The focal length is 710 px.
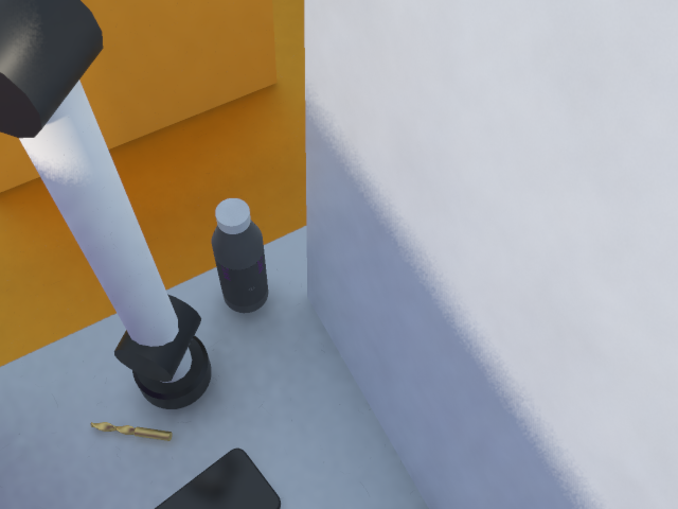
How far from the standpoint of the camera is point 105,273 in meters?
0.49

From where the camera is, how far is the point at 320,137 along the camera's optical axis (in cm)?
50.4

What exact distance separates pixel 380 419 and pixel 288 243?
0.22 metres

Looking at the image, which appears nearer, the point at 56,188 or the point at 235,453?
the point at 56,188

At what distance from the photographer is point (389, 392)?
2.000 ft

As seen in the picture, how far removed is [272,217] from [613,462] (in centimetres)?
153.1

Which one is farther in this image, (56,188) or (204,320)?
(204,320)

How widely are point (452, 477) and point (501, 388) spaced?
0.574 feet

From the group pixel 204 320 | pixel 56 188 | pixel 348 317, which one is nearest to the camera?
pixel 56 188

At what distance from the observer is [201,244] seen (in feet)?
5.78

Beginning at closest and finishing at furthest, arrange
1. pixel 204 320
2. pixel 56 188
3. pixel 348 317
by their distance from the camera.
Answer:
pixel 56 188 < pixel 348 317 < pixel 204 320

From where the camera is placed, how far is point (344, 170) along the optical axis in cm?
48.5

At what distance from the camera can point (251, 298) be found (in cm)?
71.6

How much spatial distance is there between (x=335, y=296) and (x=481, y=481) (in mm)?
220

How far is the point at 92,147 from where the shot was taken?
396mm

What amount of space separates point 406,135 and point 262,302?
1.305ft

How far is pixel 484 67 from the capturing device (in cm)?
28.5

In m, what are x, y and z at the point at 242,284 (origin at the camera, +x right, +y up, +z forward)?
(-0.094, -0.029, 0.688)

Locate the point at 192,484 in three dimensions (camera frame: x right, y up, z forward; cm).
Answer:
(-13.2, -20.7, 64.0)

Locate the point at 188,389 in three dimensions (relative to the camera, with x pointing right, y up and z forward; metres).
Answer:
(-0.140, -0.125, 0.660)

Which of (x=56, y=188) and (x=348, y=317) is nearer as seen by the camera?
(x=56, y=188)

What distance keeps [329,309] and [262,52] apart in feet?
4.57

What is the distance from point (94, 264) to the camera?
48.3 centimetres
